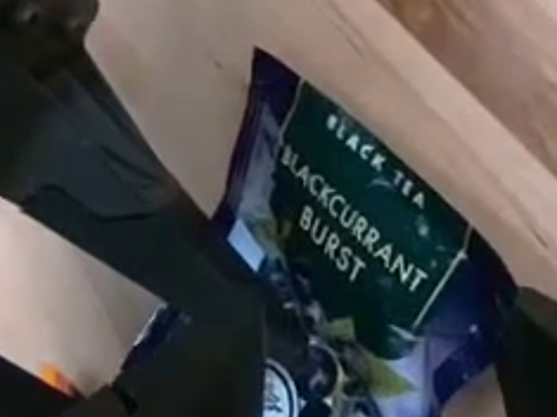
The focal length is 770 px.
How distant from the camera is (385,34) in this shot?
11.6 cm

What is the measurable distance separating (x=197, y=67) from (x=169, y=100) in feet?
0.034

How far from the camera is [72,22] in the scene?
127 mm

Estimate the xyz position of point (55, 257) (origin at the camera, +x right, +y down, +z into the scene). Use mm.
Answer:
(-52, 11, 184)

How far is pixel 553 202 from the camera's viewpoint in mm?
97

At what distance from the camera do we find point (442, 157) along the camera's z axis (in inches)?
4.28

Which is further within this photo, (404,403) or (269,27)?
(269,27)

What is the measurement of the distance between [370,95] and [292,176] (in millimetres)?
19

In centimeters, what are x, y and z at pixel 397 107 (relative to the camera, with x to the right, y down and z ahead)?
(1.8, -1.5, 11.4)

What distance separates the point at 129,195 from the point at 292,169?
27 mm

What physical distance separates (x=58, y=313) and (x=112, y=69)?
59mm

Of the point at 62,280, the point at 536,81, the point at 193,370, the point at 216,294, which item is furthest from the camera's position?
the point at 62,280

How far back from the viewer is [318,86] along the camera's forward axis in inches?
4.92

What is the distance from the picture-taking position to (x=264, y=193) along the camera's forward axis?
0.131 meters

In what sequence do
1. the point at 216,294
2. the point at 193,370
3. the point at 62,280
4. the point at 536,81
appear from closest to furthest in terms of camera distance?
the point at 193,370 < the point at 536,81 < the point at 216,294 < the point at 62,280

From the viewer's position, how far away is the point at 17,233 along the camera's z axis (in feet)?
0.644

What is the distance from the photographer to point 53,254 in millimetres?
184

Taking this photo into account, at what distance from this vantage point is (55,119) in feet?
0.407

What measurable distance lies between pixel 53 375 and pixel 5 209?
0.046 meters

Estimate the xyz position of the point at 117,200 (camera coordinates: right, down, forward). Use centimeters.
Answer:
(-2.6, -0.1, 12.4)

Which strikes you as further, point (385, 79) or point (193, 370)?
point (385, 79)

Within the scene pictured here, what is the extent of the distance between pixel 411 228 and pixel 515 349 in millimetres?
24

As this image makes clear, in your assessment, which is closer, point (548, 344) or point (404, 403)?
point (548, 344)
